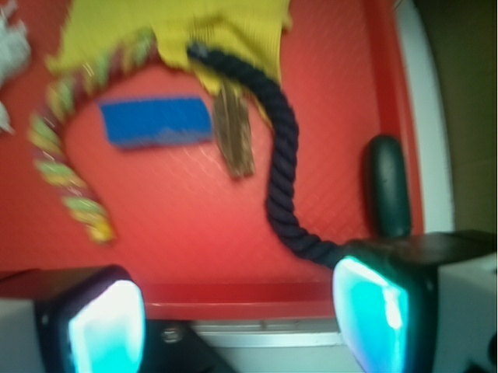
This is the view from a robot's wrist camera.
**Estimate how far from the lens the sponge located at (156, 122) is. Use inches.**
About 6.4 inches.

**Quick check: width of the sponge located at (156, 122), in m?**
About 0.030 meters.

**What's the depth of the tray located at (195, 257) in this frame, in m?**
About 0.170 meters.

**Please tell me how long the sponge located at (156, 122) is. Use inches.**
About 2.7 inches.

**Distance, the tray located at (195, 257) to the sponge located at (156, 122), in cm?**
About 9.2 centimeters.

